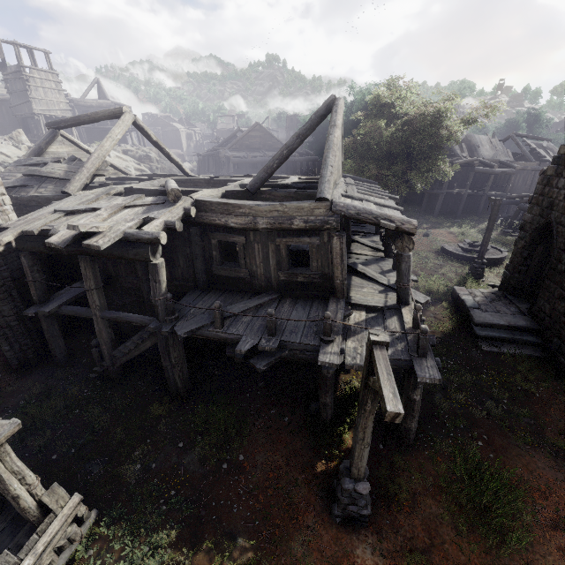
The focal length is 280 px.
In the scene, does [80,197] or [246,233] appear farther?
[80,197]

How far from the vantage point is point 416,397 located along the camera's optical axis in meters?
7.11

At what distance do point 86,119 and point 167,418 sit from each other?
1394 cm

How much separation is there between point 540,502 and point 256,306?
838cm

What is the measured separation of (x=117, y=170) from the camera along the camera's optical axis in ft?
58.6

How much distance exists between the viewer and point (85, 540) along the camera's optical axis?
588 cm

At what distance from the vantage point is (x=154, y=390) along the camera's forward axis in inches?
372

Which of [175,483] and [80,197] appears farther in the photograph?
[80,197]

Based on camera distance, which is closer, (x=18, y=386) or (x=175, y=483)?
(x=175, y=483)

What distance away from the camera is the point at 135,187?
1208 centimetres

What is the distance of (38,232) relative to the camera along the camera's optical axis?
7.68 m

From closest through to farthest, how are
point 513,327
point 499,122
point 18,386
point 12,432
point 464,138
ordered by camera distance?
point 12,432, point 18,386, point 513,327, point 464,138, point 499,122

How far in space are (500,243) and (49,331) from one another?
29.9 metres

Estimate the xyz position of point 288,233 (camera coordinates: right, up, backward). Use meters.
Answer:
(0.18, 1.52, -8.78)

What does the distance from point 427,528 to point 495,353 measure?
310 inches

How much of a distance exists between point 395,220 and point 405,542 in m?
7.50

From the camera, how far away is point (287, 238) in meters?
8.69

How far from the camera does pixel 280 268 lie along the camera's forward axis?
9.26 m

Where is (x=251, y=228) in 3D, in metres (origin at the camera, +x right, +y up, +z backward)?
(-0.99, 1.71, -8.90)

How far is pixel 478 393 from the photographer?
32.0 feet

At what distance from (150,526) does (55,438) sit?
3910mm

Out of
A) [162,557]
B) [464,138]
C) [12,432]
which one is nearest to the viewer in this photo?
[12,432]

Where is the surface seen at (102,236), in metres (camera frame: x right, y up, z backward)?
(-4.45, 1.15, -6.99)
